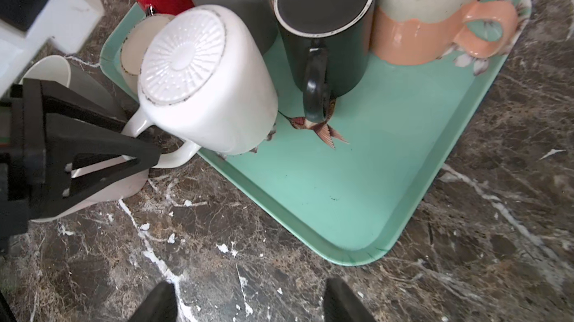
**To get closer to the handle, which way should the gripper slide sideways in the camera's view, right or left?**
Left.

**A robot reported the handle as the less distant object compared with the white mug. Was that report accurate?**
No.

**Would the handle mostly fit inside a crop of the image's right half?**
No.

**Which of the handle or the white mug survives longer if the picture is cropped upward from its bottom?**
The white mug.

